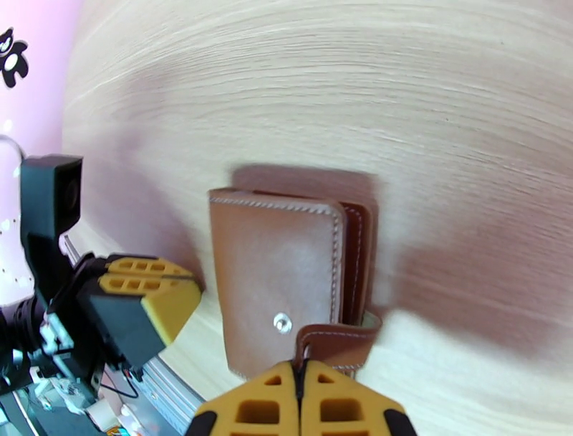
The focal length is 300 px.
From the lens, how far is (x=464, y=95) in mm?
79

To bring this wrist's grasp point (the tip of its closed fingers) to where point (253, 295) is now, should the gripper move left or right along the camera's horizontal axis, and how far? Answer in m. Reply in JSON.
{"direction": "left", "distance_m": 0.022}

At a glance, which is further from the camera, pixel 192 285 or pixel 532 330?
pixel 192 285

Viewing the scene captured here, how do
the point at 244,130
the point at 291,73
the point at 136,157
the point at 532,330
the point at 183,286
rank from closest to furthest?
the point at 532,330 → the point at 291,73 → the point at 244,130 → the point at 183,286 → the point at 136,157

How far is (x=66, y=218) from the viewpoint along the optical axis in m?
0.137

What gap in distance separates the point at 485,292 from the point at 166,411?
0.414 m

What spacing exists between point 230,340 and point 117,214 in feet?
0.615

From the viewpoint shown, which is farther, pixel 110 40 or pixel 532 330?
pixel 110 40

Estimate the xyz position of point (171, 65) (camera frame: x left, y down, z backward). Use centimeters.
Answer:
(8.2, -10.4, -16.3)

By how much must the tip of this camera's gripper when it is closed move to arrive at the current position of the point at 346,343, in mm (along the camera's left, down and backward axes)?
(-15, -6, -13)

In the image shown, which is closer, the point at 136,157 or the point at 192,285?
the point at 192,285

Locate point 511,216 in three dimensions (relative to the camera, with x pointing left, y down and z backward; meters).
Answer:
(-0.069, -0.003, -0.078)

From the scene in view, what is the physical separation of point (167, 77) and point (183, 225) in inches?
3.91

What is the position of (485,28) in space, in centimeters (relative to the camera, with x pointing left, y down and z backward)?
(-6.3, -6.6, -6.7)

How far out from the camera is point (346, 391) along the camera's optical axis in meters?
0.070

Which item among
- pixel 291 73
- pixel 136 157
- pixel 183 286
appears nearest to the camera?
pixel 291 73

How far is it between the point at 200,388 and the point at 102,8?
47.4 centimetres

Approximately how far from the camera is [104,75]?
0.791 ft

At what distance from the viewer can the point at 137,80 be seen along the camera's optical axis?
19.3 centimetres

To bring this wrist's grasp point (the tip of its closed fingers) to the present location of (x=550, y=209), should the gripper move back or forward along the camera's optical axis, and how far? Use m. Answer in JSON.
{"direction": "back", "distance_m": 0.021}

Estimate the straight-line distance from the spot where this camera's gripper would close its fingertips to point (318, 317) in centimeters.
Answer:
3.0

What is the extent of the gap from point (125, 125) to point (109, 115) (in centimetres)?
4.8

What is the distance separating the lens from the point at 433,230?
0.096 metres

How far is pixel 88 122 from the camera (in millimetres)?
287

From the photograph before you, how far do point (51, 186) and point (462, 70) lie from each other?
19.3cm

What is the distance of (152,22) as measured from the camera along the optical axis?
0.567ft

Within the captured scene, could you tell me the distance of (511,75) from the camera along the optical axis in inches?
2.65
